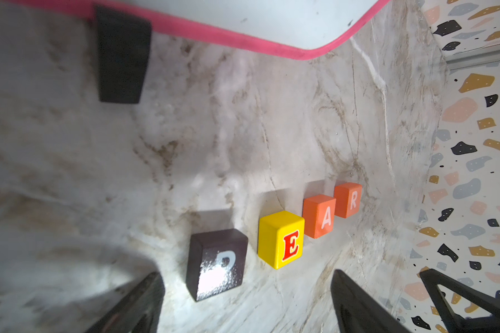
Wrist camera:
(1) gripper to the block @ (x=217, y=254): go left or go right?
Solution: Left.
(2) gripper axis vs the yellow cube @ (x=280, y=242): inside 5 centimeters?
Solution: Yes.
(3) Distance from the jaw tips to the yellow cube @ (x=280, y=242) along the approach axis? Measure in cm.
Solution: Approx. 2.8 centimeters.
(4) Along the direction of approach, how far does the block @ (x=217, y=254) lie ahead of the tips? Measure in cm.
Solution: Approx. 0.8 centimeters.
